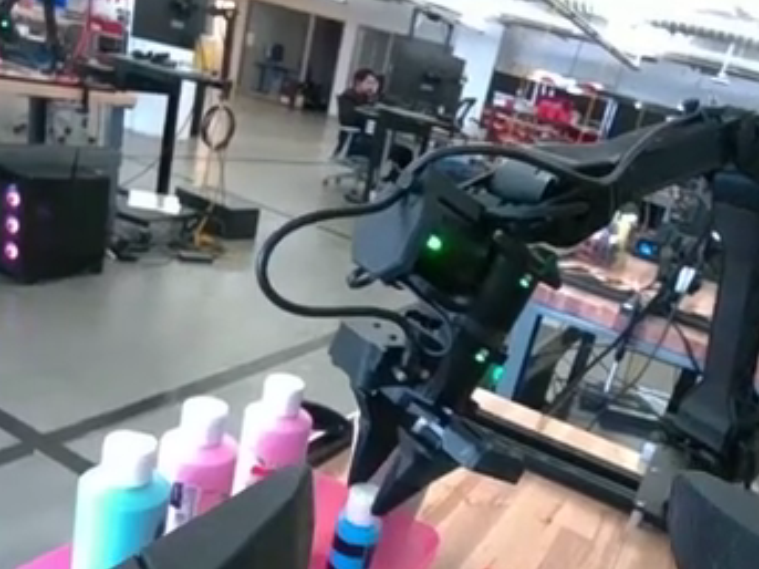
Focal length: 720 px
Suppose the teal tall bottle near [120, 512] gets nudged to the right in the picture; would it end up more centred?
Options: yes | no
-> yes
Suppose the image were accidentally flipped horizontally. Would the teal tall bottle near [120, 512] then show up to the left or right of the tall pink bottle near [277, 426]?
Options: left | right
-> right
